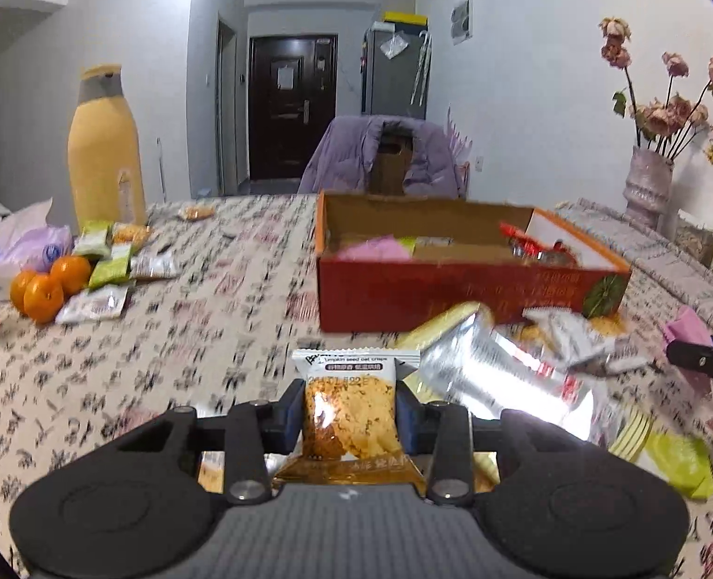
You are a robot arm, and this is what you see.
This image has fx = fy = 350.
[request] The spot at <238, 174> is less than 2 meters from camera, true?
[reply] no
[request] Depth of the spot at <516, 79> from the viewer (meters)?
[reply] approx. 1.360 meters
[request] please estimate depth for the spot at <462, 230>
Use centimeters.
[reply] approx. 49.1 centimeters
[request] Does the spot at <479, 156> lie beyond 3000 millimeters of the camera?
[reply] no
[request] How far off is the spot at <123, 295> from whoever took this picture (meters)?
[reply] approx. 0.307 meters
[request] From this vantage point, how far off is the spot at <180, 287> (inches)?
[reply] approx. 13.8 inches
